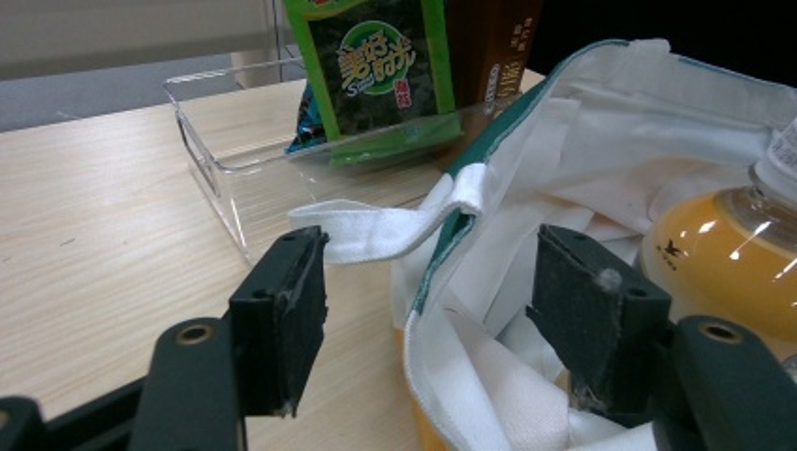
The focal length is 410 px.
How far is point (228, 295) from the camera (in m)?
0.256
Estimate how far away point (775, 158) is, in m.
0.115
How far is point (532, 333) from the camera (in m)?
0.250
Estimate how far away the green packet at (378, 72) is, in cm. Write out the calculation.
Real size ~ 10.8 cm
Edge pixels: (311, 83), (448, 62)
Size in pixels = sqrt((448 - 311)**2 + (83 - 62)**2) = 139 px
Depth = focal length * real size / size in pixels = 410 * 10.8 / 139 = 31.9 cm
